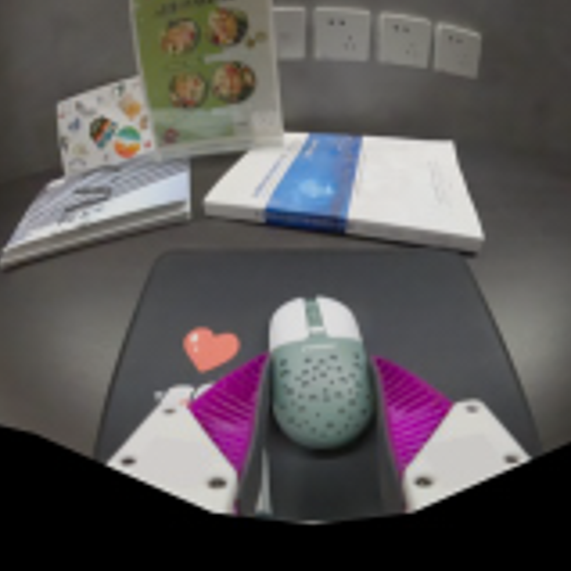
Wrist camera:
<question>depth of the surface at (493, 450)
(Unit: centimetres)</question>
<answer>6.7 centimetres</answer>
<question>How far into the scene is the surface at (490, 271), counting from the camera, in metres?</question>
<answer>0.266 metres</answer>
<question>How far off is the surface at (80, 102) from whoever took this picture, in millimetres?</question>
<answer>396 millimetres</answer>
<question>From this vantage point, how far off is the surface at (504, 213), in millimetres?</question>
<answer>336 millimetres</answer>
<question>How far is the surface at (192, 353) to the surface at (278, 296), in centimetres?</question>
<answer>8.3 centimetres</answer>
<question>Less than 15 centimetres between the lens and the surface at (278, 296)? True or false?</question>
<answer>false</answer>
